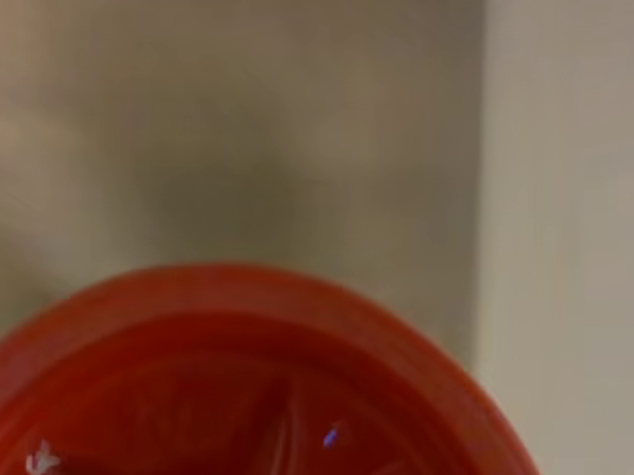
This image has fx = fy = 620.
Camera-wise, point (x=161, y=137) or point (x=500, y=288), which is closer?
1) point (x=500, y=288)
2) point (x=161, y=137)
2
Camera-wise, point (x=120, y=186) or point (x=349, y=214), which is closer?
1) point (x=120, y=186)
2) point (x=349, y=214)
1
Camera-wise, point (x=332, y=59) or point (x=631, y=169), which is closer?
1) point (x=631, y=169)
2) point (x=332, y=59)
2
